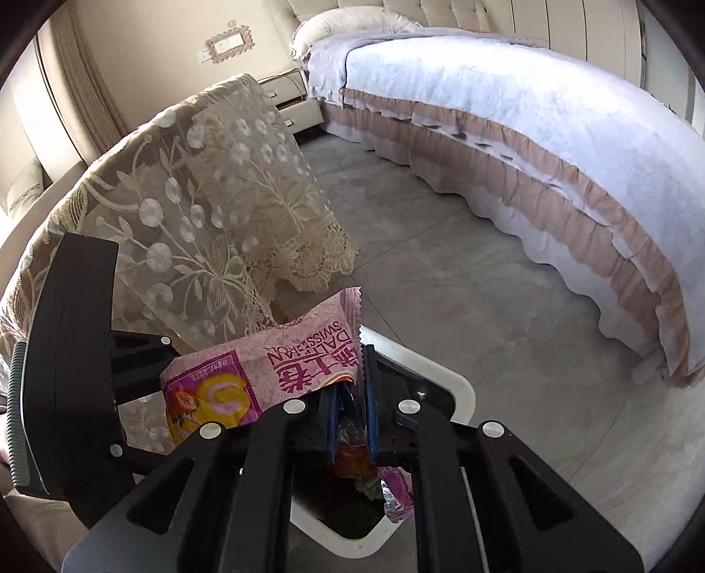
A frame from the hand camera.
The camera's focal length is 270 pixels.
[request] Give the depth of the pink Swiss-roll snack wrapper seen at [273, 366] relative to the camera. Answer in a sentence.
[reply] The range from the camera to the pink Swiss-roll snack wrapper seen at [273, 366] is 9.1 centimetres.
[request] Out of the grey floor seen at [441, 264] and pixel [314, 119], which is closer in? Answer in a sentence.
[reply] Of pixel [314, 119] and the grey floor seen at [441, 264], the one nearer the lens is the grey floor seen at [441, 264].
[request] Of the nightstand seen at [291, 96] and pixel [434, 428], is the latter farther from the camera? (yes/no)
[reply] no
[request] Where along the depth axis is pixel [204, 156], counting from the camera? Tell me briefly.
[reply] Pixel [204, 156] is at a depth of 20.3 centimetres.
[request] What distance separates pixel [332, 105] from the camera? Tell me briefly.
[reply] Pixel [332, 105] has a depth from the camera of 105.4 centimetres.
